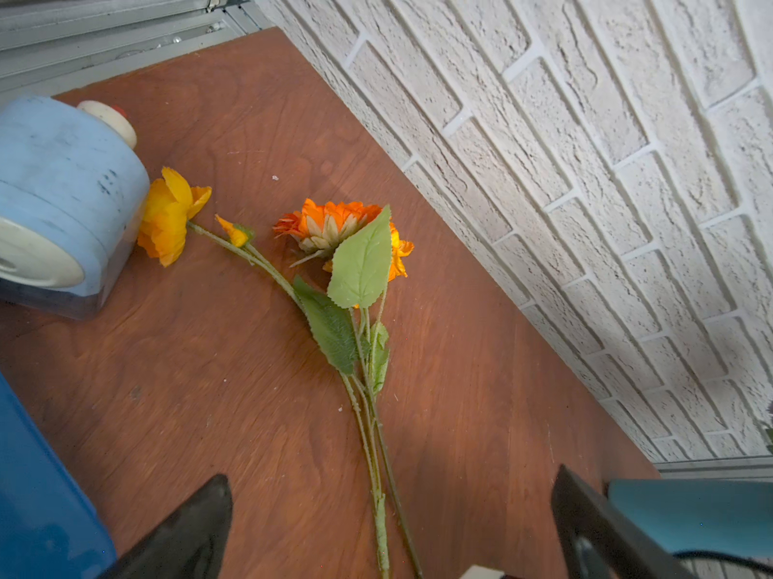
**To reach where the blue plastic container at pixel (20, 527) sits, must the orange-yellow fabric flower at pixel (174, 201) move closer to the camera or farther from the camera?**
closer

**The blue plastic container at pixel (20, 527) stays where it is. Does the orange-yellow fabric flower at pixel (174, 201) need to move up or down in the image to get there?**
down

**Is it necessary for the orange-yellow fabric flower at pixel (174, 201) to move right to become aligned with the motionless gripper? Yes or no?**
Yes

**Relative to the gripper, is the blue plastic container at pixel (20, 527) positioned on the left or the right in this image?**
left

